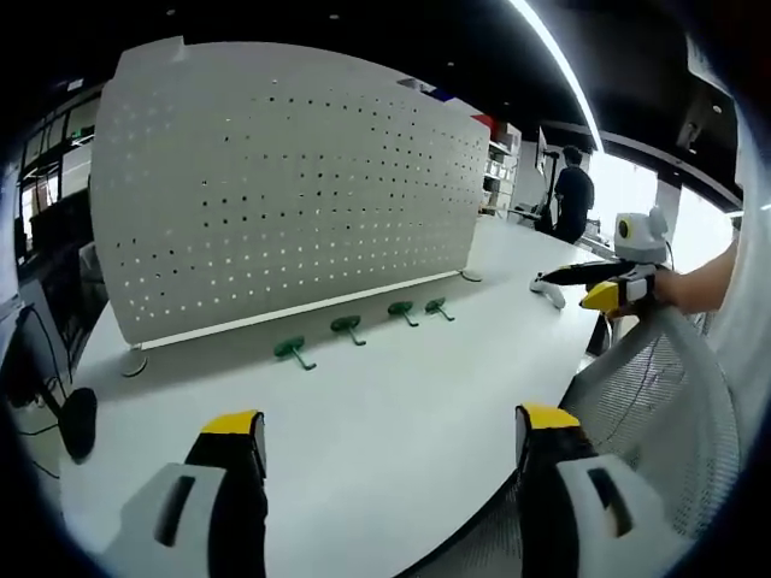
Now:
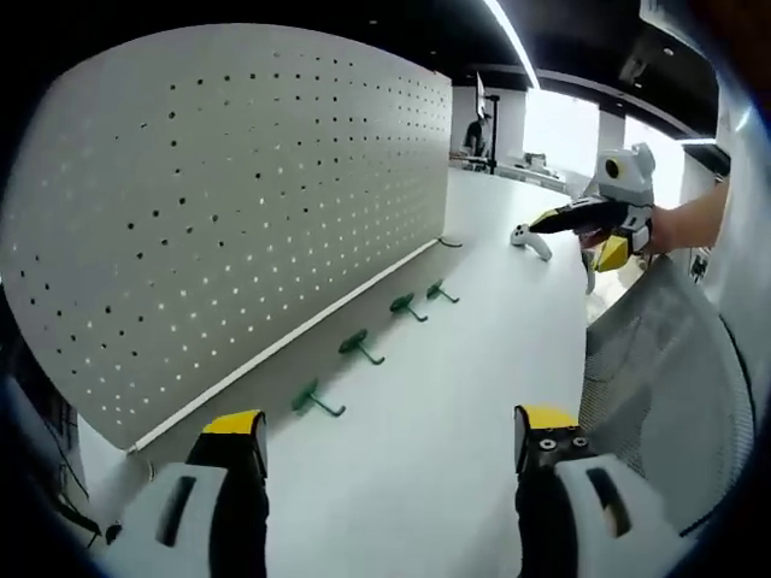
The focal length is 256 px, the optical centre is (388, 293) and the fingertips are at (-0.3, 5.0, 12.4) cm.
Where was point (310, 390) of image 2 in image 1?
[294, 344]
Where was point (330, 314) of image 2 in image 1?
[337, 304]
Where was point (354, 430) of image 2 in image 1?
[321, 387]
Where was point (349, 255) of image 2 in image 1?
[366, 259]
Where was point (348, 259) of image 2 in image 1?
[364, 262]
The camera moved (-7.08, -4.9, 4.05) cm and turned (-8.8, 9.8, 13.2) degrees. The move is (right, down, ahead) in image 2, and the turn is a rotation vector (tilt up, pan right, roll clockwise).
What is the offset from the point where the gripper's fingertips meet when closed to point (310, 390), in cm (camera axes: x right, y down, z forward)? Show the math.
Same point in image 1: (294, 344)
Lens distortion: small
With the camera's turn undone = (294, 344) rotated by (8.8, -9.8, -13.2) degrees = (255, 333)
Disparity in y = 333 - 390 = -57 px
Pixels from centre = 333 - 293 = 40 px
Depth = (focal length * move down - pixels from centre * move ahead) / disparity = (256 * (-4.9) - 40 * 4.05) / (-57) = (-1254.4 - 162) / (-57) = -1416.4 / (-57) = 24.8 cm
Right of the camera ≈ -8.2 cm
Down from the camera ≈ 10.2 cm
From the fingertips = (right, down, depth) - fingertips = (-8.2, 10.2, 24.8) - (-0.3, 5.0, 12.4) = (-7.9, 5.2, 12.4) cm
Is that point where the fingertips would close? no
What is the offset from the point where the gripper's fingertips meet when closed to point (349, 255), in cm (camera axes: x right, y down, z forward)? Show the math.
Same point in image 1: (366, 259)
Lens distortion: small
With the camera's turn undone = (366, 259) rotated by (8.8, -9.8, -13.2) degrees = (307, 228)
Disparity in x = 307 - 349 = -42 px
Pixels from centre = 307 - 388 = -81 px
Depth = (focal length * move right - pixels from centre * move ahead) / disparity = (256 * (-7.08) - (-81) * 4.05) / (-42) = (-1812.48 - (-328.05)) / (-42) = -1484.43 / (-42) = 35.3 cm
Right of the camera = (x - centre x) * depth / focal length = (349 - 388) * 35.3 / 256 = -5.4 cm
Down from the camera = (y - centre y) * depth / focal length = (255 - 293) * 35.3 / 256 = -5.2 cm
From the fingertips = (right, down, depth) - fingertips = (-5.4, -5.2, 35.3) - (-0.3, 5.0, 12.4) = (-5.1, -10.2, 22.9) cm
Is that point where the fingertips would close? no
